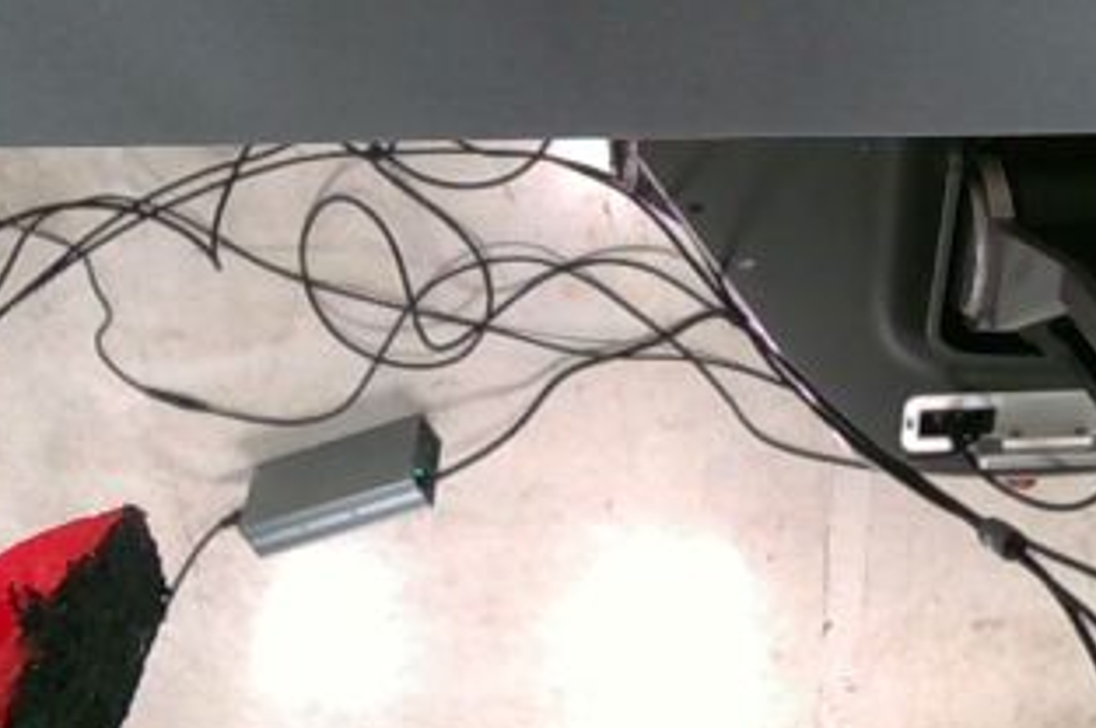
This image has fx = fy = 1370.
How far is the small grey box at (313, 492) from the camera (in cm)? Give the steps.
True size ~ 22.1 cm
Opposite edges: (242, 515), (439, 454)
Size in the image = sqrt((439 - 242)**2 + (515 - 454)**2) = 206 px
Depth = focal length * true size / size in the image = 1370 * 22.1 / 206 = 147.0 cm
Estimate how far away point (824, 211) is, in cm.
94.7
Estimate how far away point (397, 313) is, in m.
1.382
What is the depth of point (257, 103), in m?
0.244
